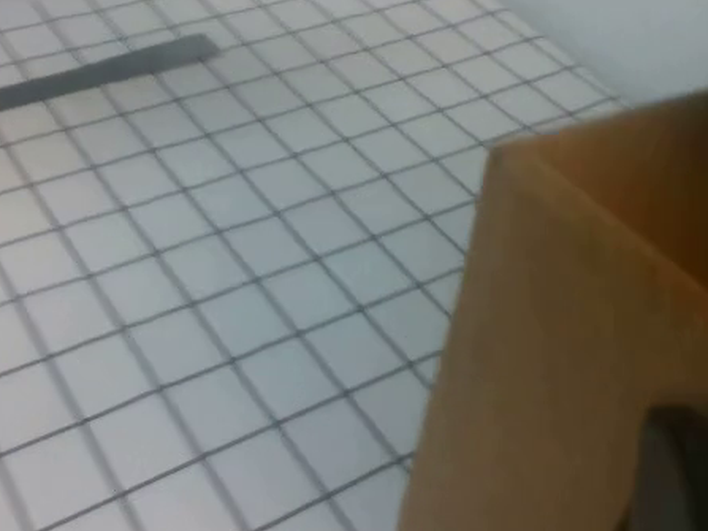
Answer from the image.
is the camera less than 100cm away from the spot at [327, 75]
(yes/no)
Yes.

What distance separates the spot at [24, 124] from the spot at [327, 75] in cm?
22.5cm.

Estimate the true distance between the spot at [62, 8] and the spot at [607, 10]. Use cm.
42.5cm.

